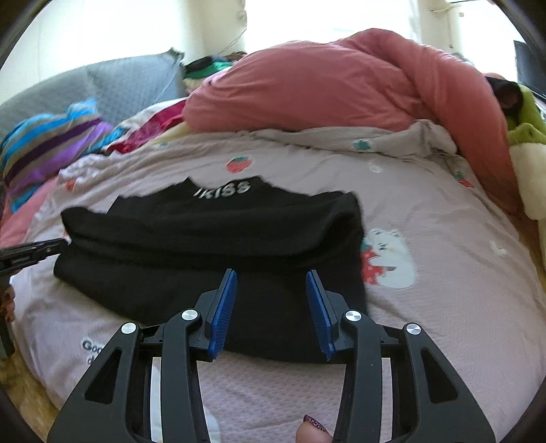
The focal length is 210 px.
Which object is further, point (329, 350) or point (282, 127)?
point (282, 127)

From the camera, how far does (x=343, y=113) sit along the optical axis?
39.2cm

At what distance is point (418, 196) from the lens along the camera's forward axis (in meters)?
0.276

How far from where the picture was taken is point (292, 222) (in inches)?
8.20

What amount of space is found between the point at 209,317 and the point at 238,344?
84 mm

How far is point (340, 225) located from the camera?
20.0 centimetres

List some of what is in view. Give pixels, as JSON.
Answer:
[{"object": "striped pillow", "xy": [51, 143]}, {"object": "painted fingernail", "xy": [314, 421]}, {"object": "green plush toy", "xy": [526, 136]}]

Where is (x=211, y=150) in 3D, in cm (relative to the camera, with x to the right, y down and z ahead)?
(-14.8, -18.0, 47.9)

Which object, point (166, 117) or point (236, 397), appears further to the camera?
point (166, 117)

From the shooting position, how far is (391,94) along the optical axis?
36.3 cm

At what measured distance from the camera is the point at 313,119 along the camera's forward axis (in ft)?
1.383

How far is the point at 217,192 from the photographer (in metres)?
0.324

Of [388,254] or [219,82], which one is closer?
[388,254]

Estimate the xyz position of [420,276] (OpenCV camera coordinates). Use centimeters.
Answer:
(15.8, 5.6, 17.6)

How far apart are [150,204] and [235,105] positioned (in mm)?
331

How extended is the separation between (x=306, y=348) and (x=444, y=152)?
47.9cm

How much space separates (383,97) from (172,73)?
68.00 inches

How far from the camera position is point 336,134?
0.393 meters
